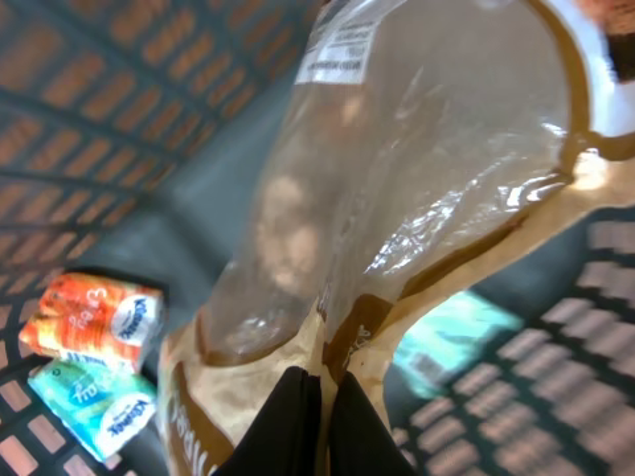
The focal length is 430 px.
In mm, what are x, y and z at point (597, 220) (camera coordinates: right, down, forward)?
(172, -11, 261)

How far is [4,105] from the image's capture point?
0.493 feet

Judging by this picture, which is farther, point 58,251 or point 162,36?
point 58,251

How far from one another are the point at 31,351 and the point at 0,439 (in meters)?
0.063

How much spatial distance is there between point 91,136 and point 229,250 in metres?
0.125

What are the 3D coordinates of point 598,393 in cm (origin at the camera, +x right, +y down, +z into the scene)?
(13.3, 7.4, 20.1)

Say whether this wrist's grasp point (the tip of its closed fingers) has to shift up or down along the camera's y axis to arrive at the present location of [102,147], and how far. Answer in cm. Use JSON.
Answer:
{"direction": "up", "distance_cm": 7.9}

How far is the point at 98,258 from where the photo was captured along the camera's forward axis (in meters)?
0.308

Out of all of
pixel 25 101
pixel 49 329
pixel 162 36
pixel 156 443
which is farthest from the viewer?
pixel 156 443

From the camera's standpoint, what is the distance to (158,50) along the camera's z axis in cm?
18.1

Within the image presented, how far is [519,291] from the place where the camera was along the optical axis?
0.284 m

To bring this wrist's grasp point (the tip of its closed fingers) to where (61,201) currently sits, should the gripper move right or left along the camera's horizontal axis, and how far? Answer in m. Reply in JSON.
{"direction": "left", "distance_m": 0.136}

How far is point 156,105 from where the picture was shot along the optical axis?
214 mm

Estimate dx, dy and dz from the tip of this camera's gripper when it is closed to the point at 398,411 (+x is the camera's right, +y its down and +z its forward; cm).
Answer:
(5.7, 8.6, 20.1)

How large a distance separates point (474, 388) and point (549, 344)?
5.2 centimetres

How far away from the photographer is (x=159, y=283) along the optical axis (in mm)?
311

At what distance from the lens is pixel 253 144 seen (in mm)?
294

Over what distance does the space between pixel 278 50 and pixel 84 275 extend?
0.649 feet

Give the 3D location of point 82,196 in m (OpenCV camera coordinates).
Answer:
(-0.130, -0.023, 0.237)

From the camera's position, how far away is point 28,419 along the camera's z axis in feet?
0.905

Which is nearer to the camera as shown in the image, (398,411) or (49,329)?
(49,329)

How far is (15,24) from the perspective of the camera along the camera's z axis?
0.128m

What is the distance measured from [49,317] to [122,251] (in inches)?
2.47

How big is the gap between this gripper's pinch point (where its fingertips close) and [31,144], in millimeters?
160

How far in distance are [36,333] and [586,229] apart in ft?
1.160

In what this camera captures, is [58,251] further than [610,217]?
Yes

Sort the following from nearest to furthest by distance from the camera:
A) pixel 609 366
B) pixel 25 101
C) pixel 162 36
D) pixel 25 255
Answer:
pixel 25 101 < pixel 162 36 < pixel 609 366 < pixel 25 255
